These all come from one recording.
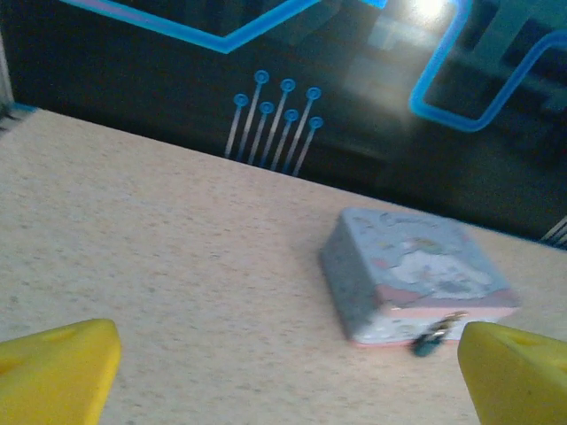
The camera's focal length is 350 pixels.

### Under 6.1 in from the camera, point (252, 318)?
No.

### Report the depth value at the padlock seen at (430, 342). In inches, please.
13.4 in.

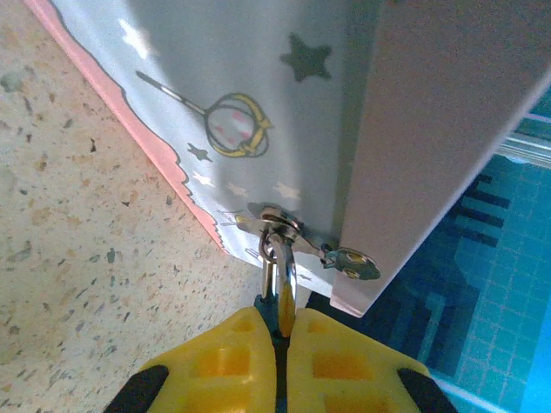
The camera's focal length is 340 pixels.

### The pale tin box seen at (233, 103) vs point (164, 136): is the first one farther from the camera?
No.

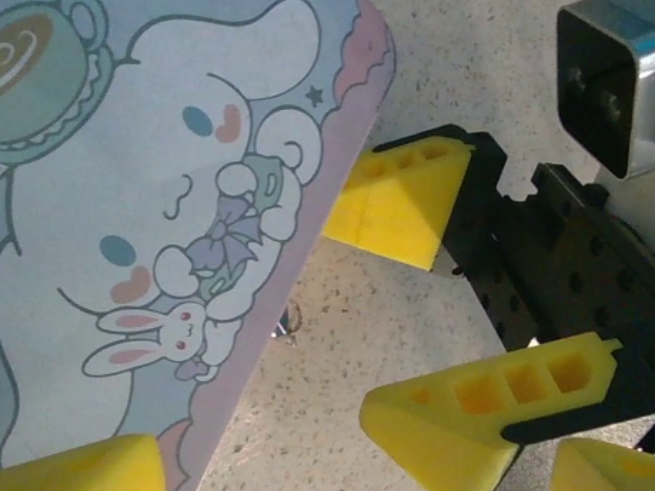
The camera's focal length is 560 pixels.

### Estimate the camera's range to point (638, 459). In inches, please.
3.1 in.

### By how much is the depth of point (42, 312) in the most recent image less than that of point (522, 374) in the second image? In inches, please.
19.5 in.

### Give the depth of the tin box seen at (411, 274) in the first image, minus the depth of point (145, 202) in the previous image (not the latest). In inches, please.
8.9 in.

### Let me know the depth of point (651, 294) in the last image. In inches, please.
5.9 in.

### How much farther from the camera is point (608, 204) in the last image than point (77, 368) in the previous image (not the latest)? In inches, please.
3.5 in.

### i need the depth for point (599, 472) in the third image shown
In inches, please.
2.9 in.

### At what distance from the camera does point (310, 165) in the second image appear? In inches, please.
2.5 in.

